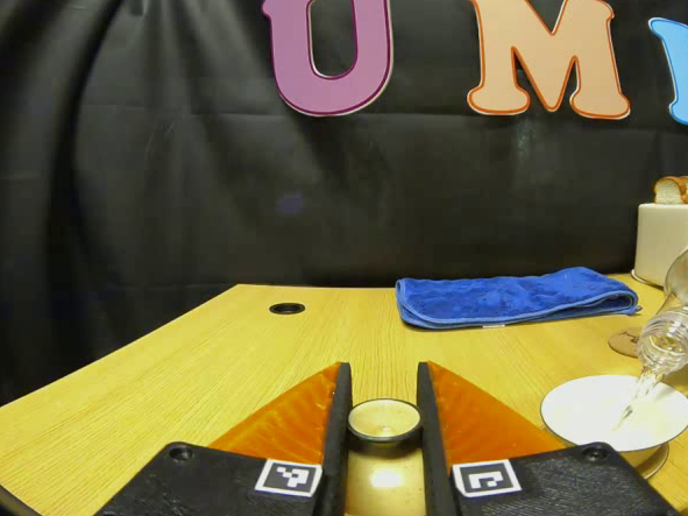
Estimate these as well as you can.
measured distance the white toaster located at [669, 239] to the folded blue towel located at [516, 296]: 295 mm.
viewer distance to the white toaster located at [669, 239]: 425 mm.
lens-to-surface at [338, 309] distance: 564 mm.
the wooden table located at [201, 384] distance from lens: 306 mm.
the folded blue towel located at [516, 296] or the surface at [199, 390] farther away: The folded blue towel located at [516, 296].
